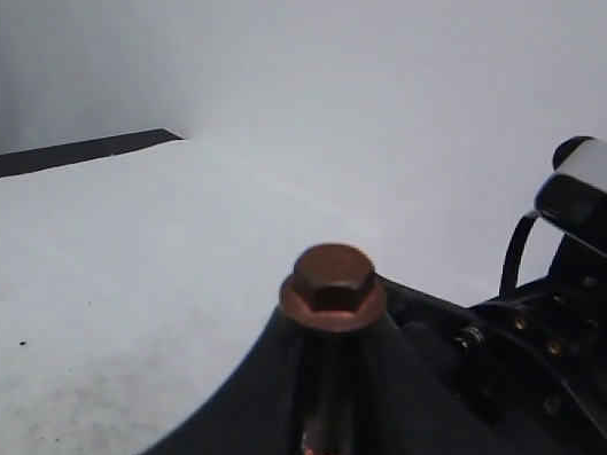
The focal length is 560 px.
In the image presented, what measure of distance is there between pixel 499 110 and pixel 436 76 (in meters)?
0.087

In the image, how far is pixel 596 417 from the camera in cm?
15.6

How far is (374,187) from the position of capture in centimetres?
77.5

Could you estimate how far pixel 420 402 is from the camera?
0.264ft

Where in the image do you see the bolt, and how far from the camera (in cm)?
[332,284], 9.8 cm

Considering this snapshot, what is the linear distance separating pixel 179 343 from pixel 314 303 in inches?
15.93

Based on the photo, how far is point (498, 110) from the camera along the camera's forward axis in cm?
66.3

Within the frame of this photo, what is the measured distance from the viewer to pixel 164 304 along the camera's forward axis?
0.521m

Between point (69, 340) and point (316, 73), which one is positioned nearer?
point (69, 340)

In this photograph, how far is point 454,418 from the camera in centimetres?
7.7

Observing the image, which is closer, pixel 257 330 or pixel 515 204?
pixel 257 330

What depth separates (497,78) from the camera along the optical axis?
2.135 feet

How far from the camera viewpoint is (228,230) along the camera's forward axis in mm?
680

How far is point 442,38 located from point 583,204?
0.544 meters

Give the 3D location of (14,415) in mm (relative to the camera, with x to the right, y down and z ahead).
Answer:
(-183, 118, 376)

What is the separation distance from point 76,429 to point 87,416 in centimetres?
1.3

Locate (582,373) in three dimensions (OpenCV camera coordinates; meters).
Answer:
(0.080, 0.042, 0.164)

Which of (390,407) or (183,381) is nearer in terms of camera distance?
(390,407)
